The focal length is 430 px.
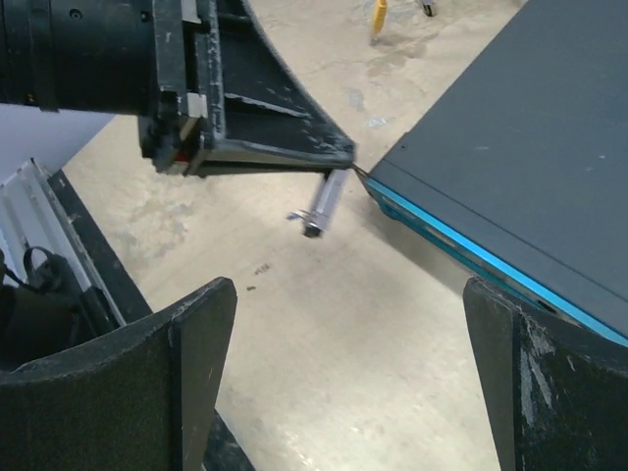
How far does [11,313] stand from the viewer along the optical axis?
335 mm

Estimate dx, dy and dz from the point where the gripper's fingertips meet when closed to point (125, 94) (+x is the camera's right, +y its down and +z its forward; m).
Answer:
(-0.090, -0.086, 0.036)

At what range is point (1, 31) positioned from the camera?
6.18 inches

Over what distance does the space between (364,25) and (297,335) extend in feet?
1.051

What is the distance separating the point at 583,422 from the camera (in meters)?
0.069

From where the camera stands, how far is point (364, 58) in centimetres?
40.9

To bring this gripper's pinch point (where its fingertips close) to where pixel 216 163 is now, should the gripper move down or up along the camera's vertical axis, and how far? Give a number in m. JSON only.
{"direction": "up", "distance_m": 0.063}

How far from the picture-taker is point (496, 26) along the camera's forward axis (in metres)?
0.357

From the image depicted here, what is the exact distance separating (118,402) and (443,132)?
25.0cm

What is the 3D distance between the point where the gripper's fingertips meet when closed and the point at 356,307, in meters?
0.149

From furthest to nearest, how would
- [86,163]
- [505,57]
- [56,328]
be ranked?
[86,163] > [56,328] > [505,57]

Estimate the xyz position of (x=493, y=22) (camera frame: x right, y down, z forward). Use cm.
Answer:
(15.8, -18.8, 36.1)

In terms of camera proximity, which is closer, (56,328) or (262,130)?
(262,130)

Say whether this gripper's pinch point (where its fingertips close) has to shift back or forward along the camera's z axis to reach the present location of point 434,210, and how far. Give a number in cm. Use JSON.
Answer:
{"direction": "forward", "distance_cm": 10.6}

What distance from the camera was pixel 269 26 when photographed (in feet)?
1.660

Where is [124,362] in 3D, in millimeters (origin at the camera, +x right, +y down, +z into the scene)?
(-35, 24, 83)

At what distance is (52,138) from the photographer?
578mm

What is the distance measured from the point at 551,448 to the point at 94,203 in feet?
1.651

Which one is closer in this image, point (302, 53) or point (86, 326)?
point (86, 326)

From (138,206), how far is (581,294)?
1.325ft

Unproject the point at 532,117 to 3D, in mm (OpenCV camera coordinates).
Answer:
(136, -73, 253)

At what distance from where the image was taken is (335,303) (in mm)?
303

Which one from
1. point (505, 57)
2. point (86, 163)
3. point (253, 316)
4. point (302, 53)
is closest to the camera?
point (505, 57)

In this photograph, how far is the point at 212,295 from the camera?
0.129m

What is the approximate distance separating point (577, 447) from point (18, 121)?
0.648 m

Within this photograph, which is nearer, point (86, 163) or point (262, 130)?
point (262, 130)
